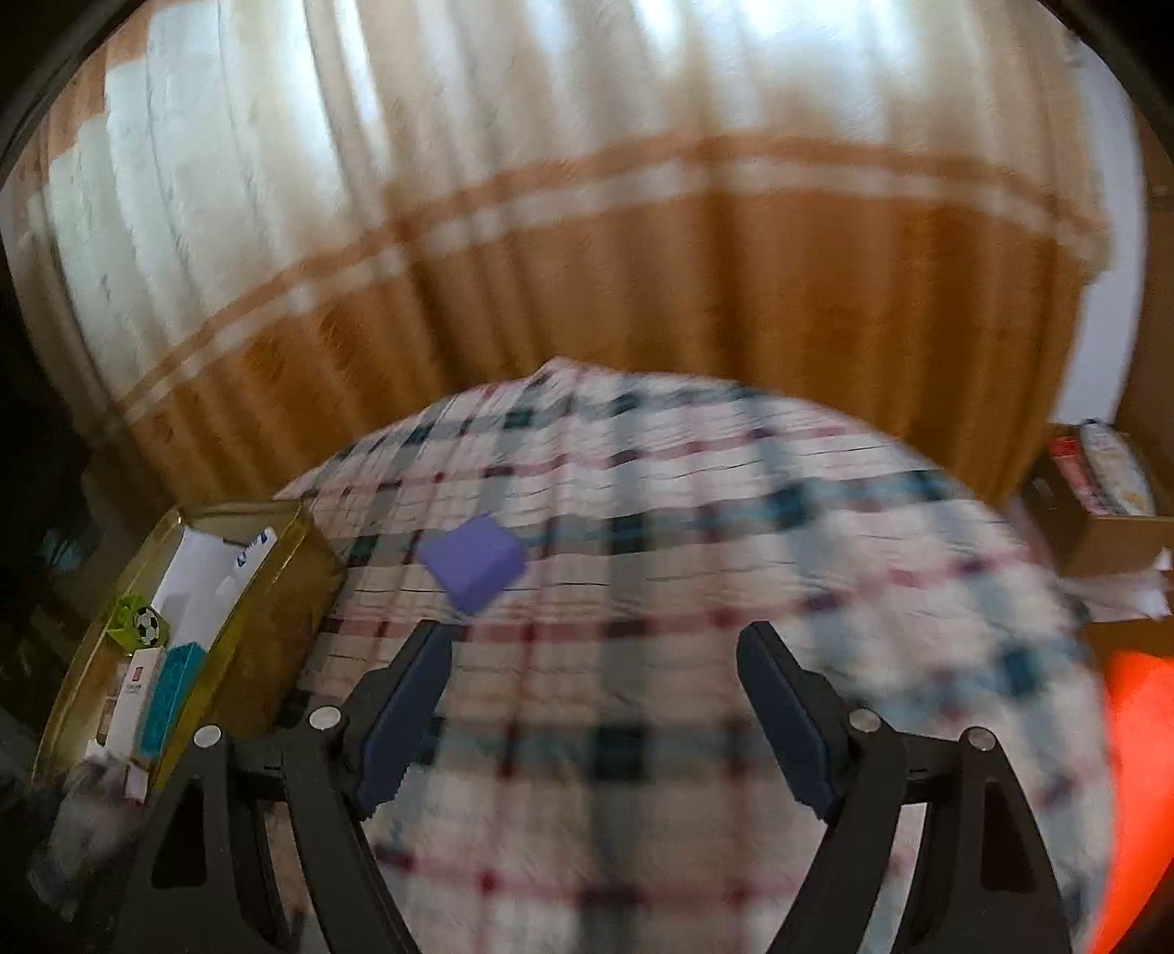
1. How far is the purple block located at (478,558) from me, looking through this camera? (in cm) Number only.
20.4
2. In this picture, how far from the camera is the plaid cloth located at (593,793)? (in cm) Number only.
13.2
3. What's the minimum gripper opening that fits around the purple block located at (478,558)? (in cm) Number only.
4.1
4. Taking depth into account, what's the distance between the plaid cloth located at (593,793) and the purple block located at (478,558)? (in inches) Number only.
4.6
